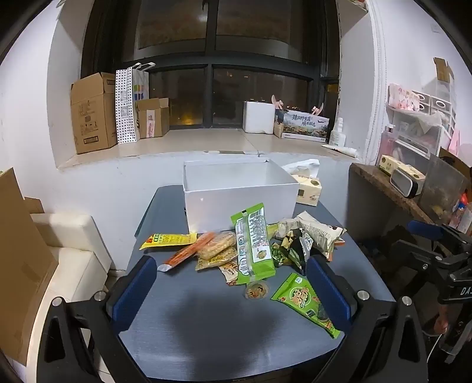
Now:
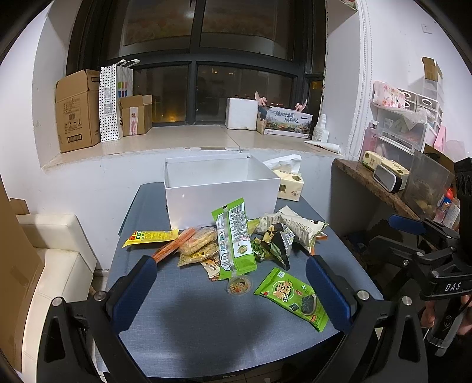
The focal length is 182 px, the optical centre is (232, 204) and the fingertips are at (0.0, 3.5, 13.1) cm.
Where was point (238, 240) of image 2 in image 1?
[257, 245]
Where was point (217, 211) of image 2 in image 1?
[237, 215]
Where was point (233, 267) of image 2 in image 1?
[251, 272]
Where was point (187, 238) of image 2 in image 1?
[205, 242]
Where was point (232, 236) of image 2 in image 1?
[251, 241]
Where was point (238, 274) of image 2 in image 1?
[256, 279]
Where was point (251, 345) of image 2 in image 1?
[265, 350]
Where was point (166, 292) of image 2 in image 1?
[182, 295]
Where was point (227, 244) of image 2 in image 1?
[246, 249]
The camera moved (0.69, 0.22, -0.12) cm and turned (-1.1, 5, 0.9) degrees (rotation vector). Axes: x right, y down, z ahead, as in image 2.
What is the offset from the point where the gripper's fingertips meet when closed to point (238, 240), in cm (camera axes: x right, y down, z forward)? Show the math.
Same point in image 1: (257, 245)
Lens distortion: small
With the camera's turn undone = (257, 245) rotated by (1.1, -5, -0.9) degrees = (242, 241)
Shift in x = 242 - 238 = 4 px, too small to triangulate
Depth by eye ≈ 32.1 cm
Right of the camera = (x - centre x) · depth / focal length = (238 - 232) · 32.1 / 182 = 1.1 cm
Down from the camera = (y - centre y) · depth / focal length = (240 - 204) · 32.1 / 182 = 6.3 cm
From the fingertips = (right, down, depth) - fingertips = (1.1, 6.3, 32.1) - (0.0, 3.5, 13.1) = (1.1, 2.8, 19.0) cm
Between the fingers? no
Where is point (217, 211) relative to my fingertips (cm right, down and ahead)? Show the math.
Same point in image 1: (237, 215)
Lens distortion: small
With the camera's turn undone = (237, 215) rotated by (1.1, -5, -0.9) degrees = (221, 212)
Shift in x = 221 - 217 = 4 px, too small to triangulate
Depth by eye ≈ 39.0 cm
Right of the camera = (x - centre x) · depth / focal length = (217 - 232) · 39.0 / 182 = -3.2 cm
Down from the camera = (y - centre y) · depth / focal length = (211 - 204) · 39.0 / 182 = 1.5 cm
From the fingertips = (right, down, depth) - fingertips = (-3.2, 1.5, 39.0) - (0.0, 3.5, 13.1) = (-3.2, -2.0, 25.9) cm
Between the fingers? no
